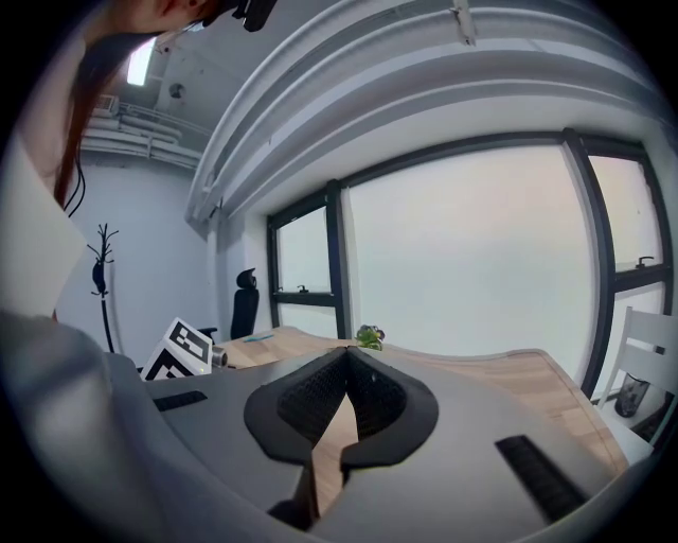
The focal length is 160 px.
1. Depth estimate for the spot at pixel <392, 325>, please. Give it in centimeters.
100.3 centimeters.
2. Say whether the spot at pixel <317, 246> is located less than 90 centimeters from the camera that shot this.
Nope.
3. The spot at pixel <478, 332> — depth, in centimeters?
72.0 centimeters.
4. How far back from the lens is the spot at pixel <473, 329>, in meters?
0.738 meters.
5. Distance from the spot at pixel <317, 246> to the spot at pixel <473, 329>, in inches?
48.7 inches.
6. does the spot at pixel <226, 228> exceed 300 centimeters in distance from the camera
Nope.
